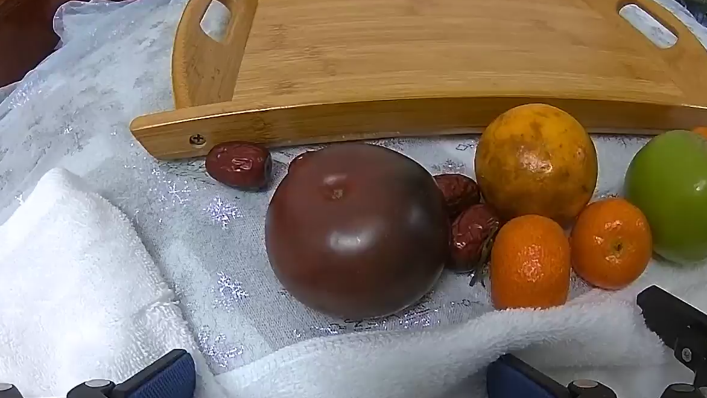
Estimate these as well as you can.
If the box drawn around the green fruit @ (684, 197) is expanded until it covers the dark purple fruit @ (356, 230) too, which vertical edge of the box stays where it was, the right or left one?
right
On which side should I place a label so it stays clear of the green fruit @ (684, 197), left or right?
left
